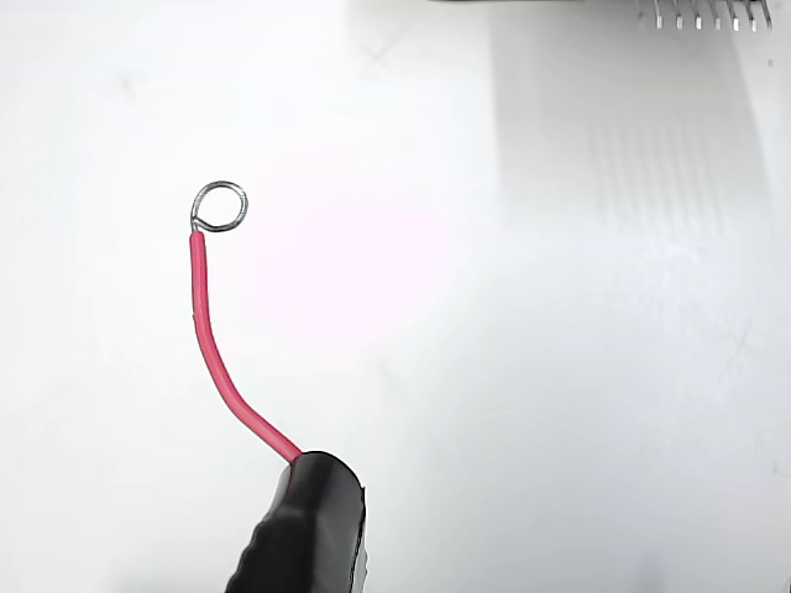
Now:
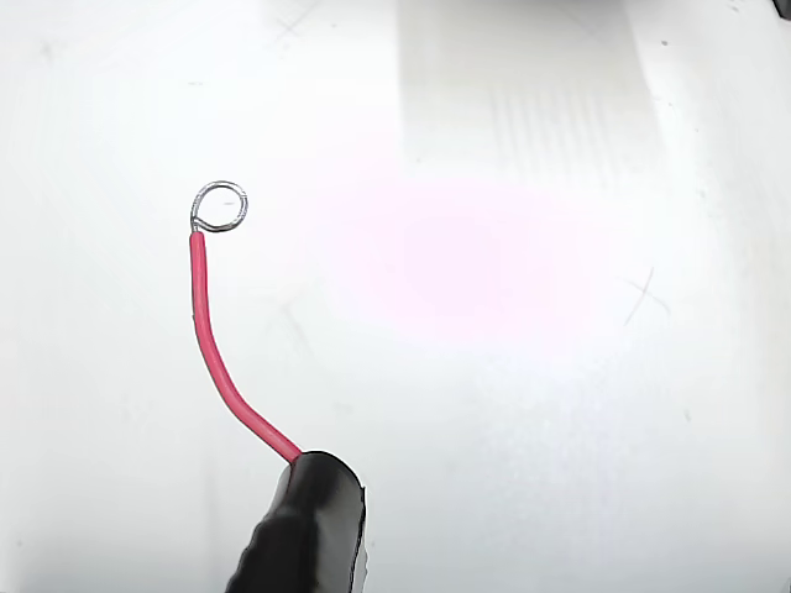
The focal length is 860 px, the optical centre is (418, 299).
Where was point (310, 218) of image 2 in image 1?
[400, 273]
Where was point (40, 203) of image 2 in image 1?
[127, 254]
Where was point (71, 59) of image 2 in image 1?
[152, 94]
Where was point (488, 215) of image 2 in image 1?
[581, 269]
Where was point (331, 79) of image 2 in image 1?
[422, 115]
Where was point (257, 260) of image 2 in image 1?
[346, 318]
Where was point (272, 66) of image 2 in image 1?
[360, 100]
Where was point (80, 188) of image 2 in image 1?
[168, 238]
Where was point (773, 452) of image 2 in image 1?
out of view
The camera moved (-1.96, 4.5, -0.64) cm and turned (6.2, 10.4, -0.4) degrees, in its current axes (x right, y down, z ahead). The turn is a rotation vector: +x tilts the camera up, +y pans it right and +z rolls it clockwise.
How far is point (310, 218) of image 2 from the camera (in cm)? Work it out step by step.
Same point in image 1: (400, 273)
Lens distortion: small
With the camera's turn undone = (400, 273) rotated by (-6.2, -10.4, 0.4) degrees = (241, 366)
Parallax in y = 366 - 218 = 148 px
Pixels from centre = 366 - 299 = 67 px
Depth = (focal length * move down - pixels from centre * move ahead) / parallax = (860 * 4.5 - 67 * (-0.64)) / 148 = (3870 - (-42.88)) / 148 = 3912.88 / 148 = 26.4 cm
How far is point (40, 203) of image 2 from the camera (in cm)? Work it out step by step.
Same point in image 1: (127, 254)
Lens distortion: too large to triangulate
Depth by eye: about 26.1 cm
